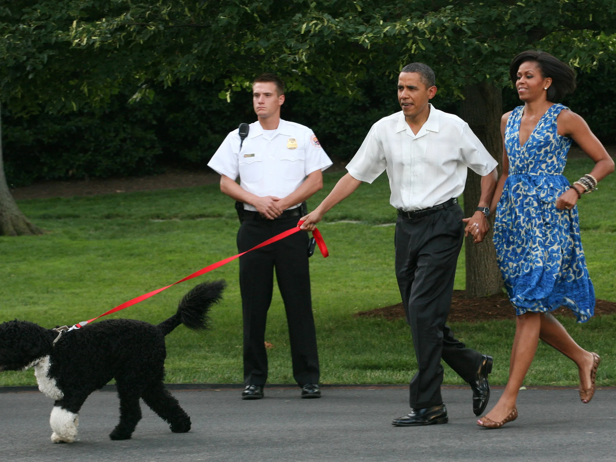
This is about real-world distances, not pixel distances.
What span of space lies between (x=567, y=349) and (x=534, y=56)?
68.1 inches

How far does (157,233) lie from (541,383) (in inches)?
876

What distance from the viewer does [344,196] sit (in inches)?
431

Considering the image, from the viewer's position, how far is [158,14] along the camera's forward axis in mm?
15824

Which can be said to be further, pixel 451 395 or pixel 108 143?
pixel 108 143

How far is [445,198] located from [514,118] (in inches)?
24.4

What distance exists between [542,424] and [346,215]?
25.5 m

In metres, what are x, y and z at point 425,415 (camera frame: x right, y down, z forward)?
(0.66, 1.04, 9.92)

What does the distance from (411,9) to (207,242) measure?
1676 cm

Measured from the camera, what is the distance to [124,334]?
376 inches

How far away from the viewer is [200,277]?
85.7ft

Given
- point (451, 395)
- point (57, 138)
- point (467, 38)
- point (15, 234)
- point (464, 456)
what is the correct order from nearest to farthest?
point (464, 456)
point (451, 395)
point (467, 38)
point (15, 234)
point (57, 138)

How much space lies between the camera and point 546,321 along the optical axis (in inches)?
402

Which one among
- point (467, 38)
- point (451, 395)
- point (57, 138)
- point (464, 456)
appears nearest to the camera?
point (464, 456)

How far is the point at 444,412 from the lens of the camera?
1006cm

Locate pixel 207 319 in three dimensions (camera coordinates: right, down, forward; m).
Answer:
(-0.59, 0.52, 10.26)

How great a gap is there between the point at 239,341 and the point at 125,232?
17442 millimetres

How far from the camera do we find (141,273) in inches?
1089

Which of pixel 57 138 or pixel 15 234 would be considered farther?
pixel 57 138

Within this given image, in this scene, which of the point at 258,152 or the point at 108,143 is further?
the point at 108,143

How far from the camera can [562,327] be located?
10168mm

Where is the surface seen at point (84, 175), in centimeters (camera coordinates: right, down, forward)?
(-567, -140, 4451)

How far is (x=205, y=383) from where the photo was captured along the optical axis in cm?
1312
